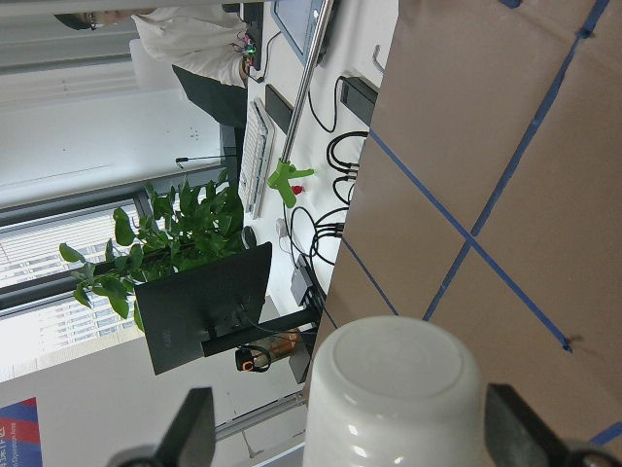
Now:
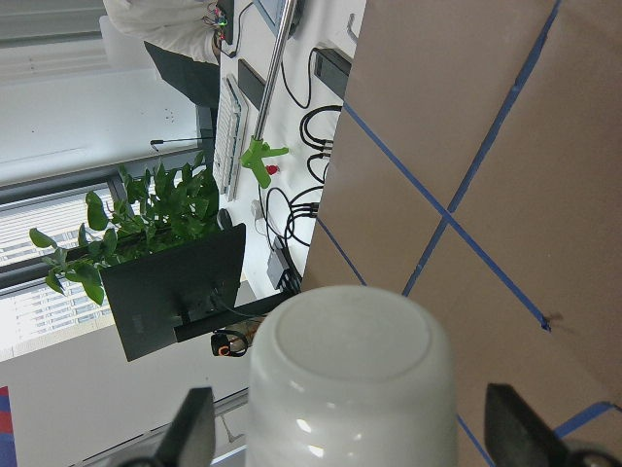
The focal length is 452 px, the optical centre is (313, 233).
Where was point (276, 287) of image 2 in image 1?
[299, 304]
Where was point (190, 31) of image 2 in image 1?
[218, 56]
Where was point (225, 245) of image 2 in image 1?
[253, 264]
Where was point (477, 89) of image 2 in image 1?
[499, 122]
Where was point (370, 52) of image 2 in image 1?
[396, 84]
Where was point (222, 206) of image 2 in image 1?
[246, 224]
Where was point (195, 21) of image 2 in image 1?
[224, 47]
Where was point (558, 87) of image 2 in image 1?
[576, 122]
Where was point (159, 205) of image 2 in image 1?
[184, 221]
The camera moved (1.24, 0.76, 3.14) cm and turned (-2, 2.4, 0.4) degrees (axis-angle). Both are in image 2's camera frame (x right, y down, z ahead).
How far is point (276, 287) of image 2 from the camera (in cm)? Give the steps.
Same point in image 1: (299, 304)
Lens distortion: small
With the camera's turn undone = (299, 304) rotated by (2, -2.4, -0.4) degrees = (281, 288)
Shift in x = 281 - 276 = 5 px, too small to triangulate
Depth by eye ≈ 128.8 cm
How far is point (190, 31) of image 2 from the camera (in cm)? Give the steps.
Same point in image 1: (218, 56)
Lens distortion: small
With the camera's turn undone = (218, 56) rotated by (2, -2.4, -0.4) degrees = (195, 36)
Shift in x = 195 - 190 = 5 px, too small to triangulate
Depth by eye ≈ 152.2 cm
